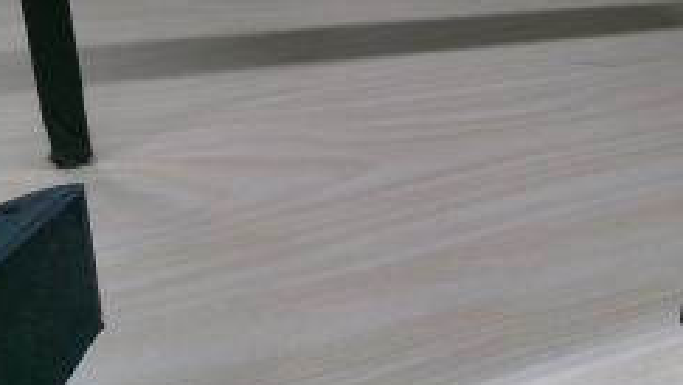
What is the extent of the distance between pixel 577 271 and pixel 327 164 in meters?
0.089

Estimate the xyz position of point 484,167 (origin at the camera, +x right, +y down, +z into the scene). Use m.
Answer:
(0.053, -0.009, 0.224)

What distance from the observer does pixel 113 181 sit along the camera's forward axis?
7.69 inches

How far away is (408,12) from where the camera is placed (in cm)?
35.5

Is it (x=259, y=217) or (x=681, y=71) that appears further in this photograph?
(x=681, y=71)

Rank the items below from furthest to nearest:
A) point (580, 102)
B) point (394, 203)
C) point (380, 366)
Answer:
point (580, 102)
point (394, 203)
point (380, 366)

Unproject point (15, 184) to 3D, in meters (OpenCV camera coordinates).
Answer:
(-0.106, -0.003, 0.196)

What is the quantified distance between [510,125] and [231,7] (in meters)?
0.173

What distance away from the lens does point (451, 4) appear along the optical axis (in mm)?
375

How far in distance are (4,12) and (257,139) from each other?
0.562ft

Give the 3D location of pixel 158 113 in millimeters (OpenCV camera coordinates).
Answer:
(-70, -30, 234)

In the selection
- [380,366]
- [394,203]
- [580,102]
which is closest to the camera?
[380,366]

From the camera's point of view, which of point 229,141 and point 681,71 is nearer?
point 229,141

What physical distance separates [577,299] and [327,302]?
70mm

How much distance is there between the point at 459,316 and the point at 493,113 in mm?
123

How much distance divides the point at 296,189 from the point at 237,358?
0.230 ft

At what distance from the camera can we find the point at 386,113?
25.1 cm

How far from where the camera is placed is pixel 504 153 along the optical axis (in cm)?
23.3

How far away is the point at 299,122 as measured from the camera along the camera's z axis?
0.782 ft

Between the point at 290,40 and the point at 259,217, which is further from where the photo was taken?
the point at 290,40

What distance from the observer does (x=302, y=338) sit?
0.496 ft

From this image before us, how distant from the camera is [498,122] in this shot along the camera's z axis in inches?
10.02

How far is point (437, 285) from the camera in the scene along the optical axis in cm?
17.1
